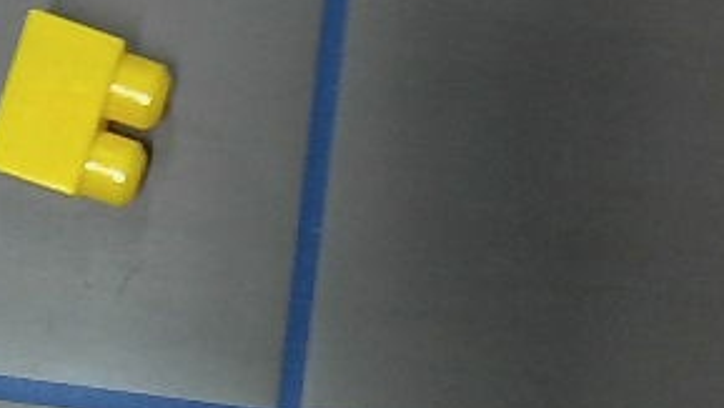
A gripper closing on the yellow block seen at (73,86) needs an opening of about 5.8 cm.
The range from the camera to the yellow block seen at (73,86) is 43.8 cm.
